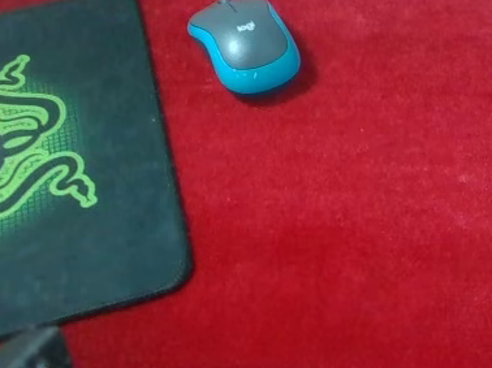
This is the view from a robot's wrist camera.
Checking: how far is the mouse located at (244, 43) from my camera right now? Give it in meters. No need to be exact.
0.45
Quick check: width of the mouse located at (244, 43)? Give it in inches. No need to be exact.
2
